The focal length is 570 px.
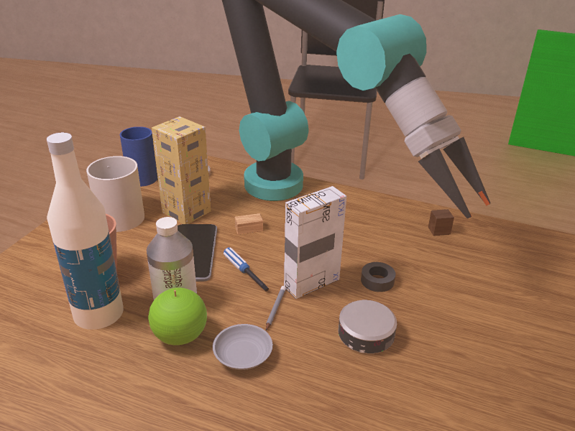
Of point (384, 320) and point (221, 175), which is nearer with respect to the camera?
point (384, 320)

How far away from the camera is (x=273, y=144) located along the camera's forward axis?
43.00 inches

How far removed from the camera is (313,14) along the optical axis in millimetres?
913

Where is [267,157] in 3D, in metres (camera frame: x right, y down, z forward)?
(-0.039, -0.113, 1.114)

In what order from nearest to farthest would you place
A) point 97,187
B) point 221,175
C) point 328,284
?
point 328,284 < point 97,187 < point 221,175

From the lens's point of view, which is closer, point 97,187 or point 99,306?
point 99,306

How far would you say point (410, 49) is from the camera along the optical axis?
2.819 ft

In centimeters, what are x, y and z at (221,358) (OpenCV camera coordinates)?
(-9.4, 20.2, 80.3)

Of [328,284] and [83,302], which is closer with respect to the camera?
[83,302]

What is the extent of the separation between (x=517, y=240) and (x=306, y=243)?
0.45 meters

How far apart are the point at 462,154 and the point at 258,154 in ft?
1.35

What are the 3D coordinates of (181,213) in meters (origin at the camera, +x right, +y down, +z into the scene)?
(-0.202, -0.003, 1.083)

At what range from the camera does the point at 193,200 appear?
1.08m

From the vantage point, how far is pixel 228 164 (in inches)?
51.09

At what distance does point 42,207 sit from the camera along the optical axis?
107.54 inches

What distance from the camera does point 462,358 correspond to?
0.82 meters

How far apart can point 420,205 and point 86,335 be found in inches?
26.99

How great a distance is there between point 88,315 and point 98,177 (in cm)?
33.2

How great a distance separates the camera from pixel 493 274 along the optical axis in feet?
3.24

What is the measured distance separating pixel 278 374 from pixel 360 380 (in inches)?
4.49

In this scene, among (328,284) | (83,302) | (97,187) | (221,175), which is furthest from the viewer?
(221,175)

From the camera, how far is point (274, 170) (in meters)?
1.16

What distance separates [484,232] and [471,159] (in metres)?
0.26
